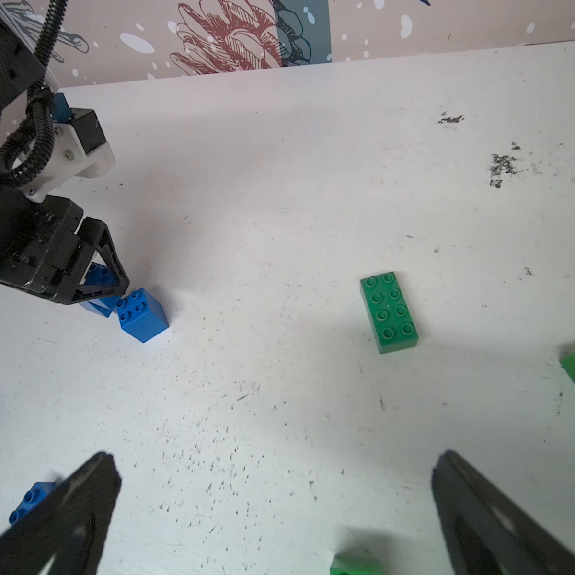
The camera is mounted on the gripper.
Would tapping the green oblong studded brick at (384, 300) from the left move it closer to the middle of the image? no
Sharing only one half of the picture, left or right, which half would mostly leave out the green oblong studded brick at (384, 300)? left
